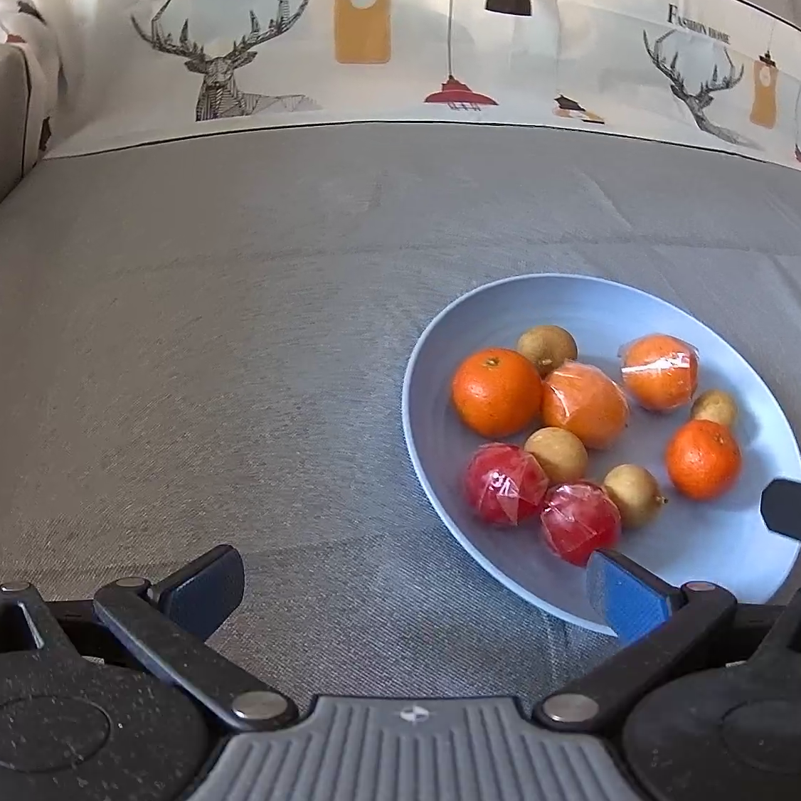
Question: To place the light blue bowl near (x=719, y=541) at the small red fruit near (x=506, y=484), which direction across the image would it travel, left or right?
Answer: Left

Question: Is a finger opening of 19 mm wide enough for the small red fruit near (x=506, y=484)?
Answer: No

